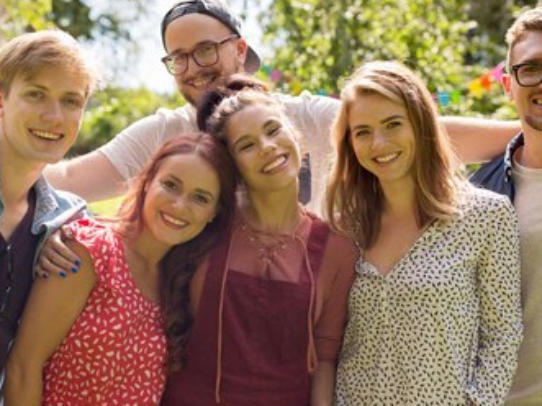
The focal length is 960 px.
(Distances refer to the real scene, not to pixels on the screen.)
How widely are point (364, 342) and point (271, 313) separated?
0.30m

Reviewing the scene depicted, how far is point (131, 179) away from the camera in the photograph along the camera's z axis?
356 centimetres

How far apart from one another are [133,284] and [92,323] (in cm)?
18

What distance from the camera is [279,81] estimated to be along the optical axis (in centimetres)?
847

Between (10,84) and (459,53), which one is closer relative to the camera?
(10,84)

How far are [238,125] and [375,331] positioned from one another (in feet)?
2.59

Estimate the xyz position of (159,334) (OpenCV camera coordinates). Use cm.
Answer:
(-35, 41, 296)

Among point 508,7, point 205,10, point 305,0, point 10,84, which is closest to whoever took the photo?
point 10,84

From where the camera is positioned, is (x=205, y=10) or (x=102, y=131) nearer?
(x=205, y=10)

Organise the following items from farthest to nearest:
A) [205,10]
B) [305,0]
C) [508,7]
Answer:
1. [508,7]
2. [305,0]
3. [205,10]

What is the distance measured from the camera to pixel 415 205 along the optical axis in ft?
10.00

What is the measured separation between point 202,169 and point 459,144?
1.03 metres

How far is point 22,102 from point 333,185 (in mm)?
1032

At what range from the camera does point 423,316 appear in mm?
2885

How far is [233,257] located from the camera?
3.05 meters

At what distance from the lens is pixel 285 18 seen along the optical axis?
8.44 metres

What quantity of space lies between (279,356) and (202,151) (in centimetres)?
69

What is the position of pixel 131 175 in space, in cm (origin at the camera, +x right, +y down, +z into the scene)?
(-55, -11, 381)

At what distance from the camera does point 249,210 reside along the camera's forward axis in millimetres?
3170

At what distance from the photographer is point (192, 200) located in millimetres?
3021

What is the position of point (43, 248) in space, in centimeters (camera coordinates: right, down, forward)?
(-69, 14, 291)

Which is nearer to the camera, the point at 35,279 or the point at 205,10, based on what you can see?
the point at 35,279

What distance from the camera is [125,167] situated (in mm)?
3793
